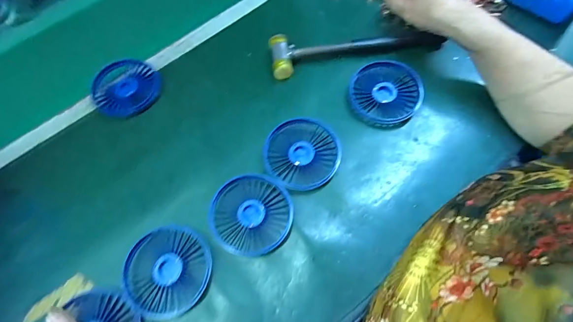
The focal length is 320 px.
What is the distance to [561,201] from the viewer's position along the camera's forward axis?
21.2 centimetres

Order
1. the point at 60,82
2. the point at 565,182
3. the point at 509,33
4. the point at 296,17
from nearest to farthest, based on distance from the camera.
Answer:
the point at 565,182
the point at 509,33
the point at 296,17
the point at 60,82

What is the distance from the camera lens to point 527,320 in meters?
0.171

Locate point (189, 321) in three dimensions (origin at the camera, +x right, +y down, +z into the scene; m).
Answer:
(-0.095, 0.157, 0.317)

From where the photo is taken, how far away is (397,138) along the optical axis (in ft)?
1.304

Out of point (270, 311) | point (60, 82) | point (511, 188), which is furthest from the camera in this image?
point (60, 82)

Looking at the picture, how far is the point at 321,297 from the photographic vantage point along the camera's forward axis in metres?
0.325

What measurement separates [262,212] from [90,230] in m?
0.200

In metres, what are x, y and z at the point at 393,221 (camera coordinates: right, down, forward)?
(0.118, 0.067, 0.357)

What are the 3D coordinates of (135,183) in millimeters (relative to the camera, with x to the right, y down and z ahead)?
(-182, 28, 389)

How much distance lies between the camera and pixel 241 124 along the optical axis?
16.54 inches

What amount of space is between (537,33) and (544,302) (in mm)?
477

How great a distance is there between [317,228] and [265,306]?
95 mm

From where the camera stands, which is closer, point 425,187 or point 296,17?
point 425,187

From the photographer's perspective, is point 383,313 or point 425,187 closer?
point 383,313

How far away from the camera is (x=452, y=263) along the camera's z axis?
251 millimetres

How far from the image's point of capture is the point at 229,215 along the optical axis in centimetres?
35.2

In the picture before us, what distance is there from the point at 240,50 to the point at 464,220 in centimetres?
35.6

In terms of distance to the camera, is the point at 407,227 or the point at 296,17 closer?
the point at 407,227

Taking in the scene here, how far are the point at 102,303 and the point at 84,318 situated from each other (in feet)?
0.062

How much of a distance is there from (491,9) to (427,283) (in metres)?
0.437

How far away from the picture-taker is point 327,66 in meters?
0.447

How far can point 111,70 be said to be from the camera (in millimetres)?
447
